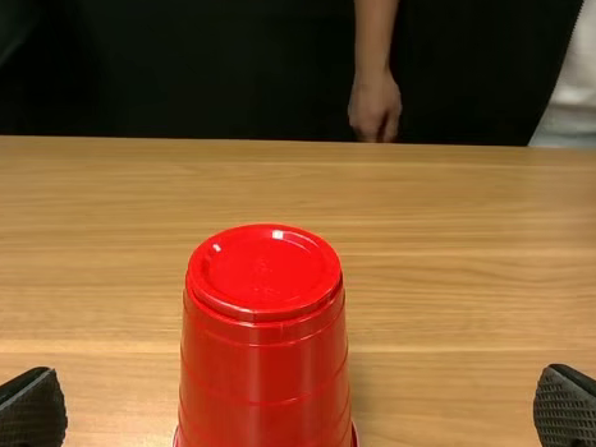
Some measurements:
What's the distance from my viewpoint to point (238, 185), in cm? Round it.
It's 51 centimetres away.

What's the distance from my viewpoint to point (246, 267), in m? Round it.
About 0.20 metres.

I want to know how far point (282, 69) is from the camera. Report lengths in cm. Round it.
Somewhere near 67 centimetres.

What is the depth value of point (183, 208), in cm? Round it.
46 centimetres.

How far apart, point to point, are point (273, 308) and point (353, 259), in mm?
Straight line: 231 millimetres.

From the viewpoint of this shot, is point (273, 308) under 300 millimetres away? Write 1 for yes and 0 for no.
1

